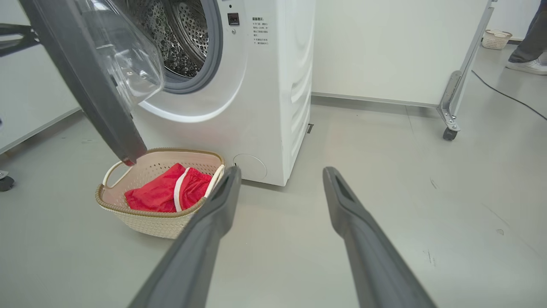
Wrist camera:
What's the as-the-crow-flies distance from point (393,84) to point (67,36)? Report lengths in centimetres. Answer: about 100.6 cm
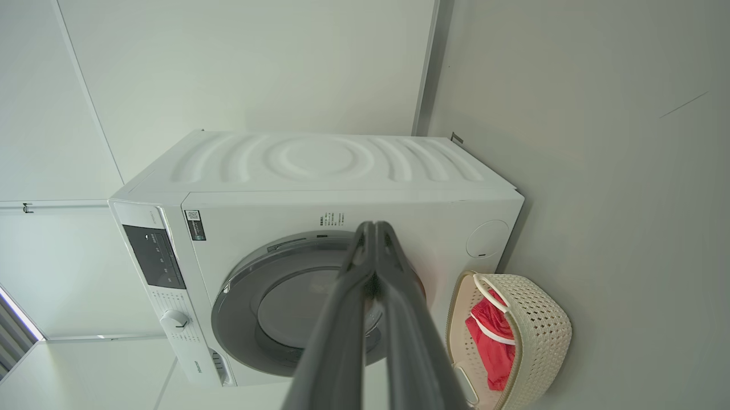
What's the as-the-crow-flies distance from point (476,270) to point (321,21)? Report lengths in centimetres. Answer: about 79.8 cm
